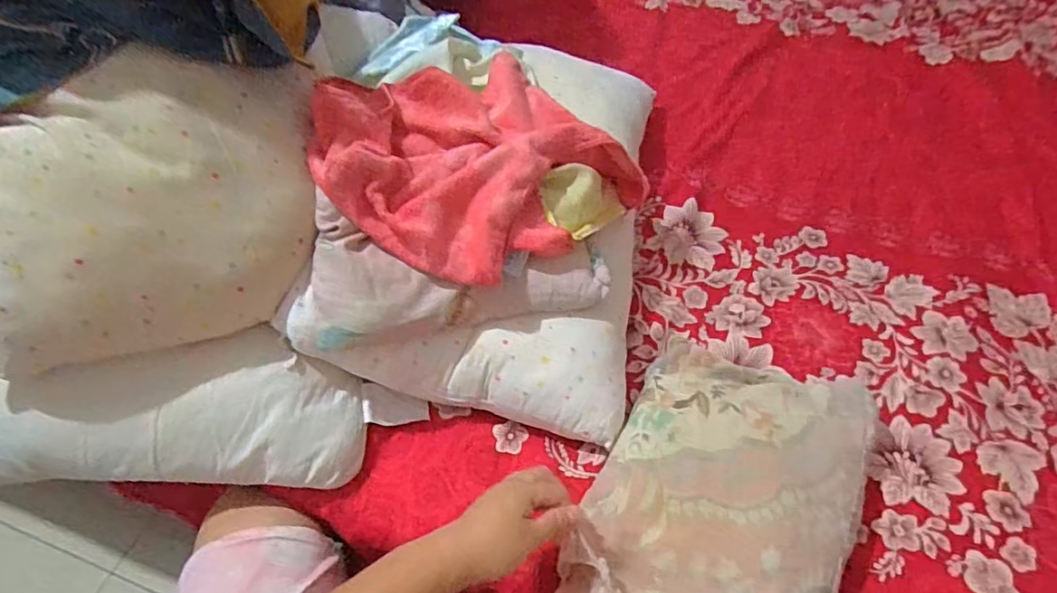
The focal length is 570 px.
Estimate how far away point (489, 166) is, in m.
0.61
